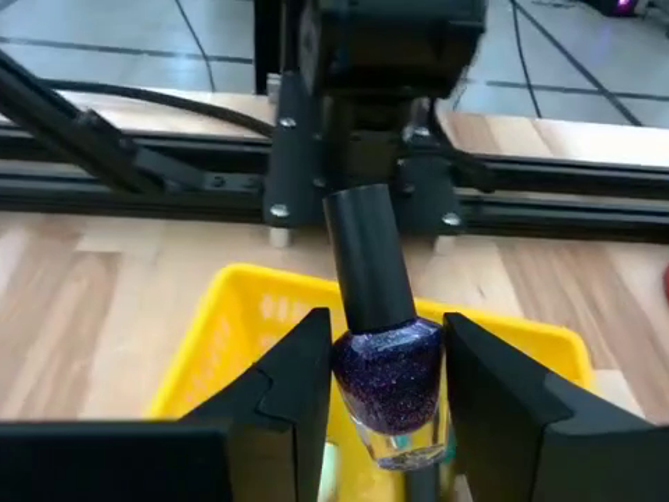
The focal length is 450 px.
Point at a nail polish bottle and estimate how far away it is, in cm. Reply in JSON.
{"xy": [389, 349], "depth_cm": 9.1}
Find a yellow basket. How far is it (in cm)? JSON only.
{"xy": [258, 299], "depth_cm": 19.8}
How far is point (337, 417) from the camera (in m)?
0.205
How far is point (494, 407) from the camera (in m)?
0.072
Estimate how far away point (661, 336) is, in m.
0.264
